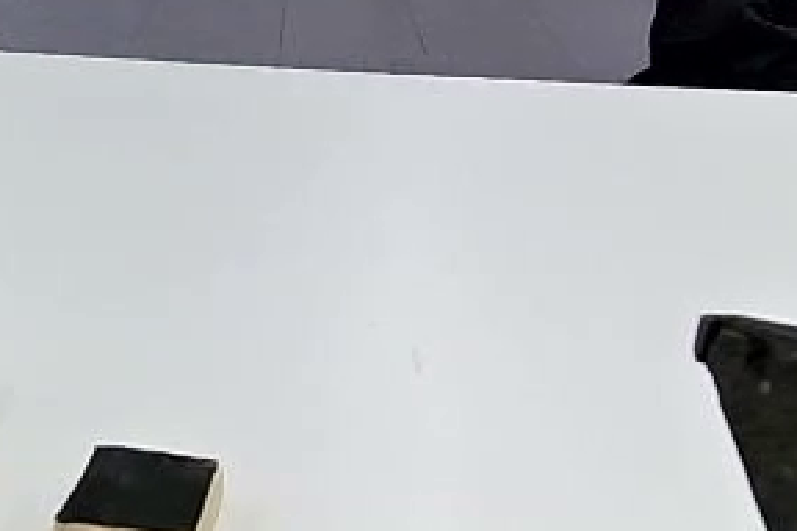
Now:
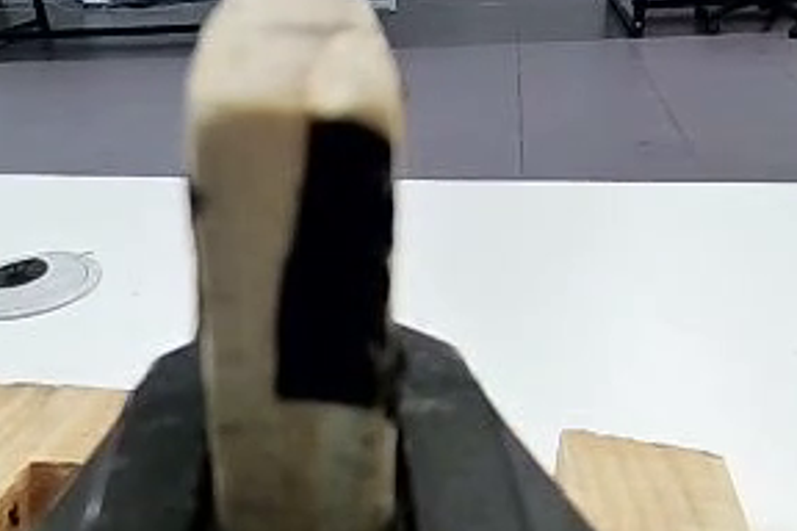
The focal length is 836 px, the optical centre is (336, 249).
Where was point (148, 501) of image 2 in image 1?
on the gripper
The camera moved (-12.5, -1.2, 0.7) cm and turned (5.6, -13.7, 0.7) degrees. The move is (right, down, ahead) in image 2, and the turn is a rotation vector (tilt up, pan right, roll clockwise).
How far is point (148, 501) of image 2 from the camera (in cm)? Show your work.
In image 1: it moves with the camera, so can't triangulate
Depth by eye: about 6.4 cm
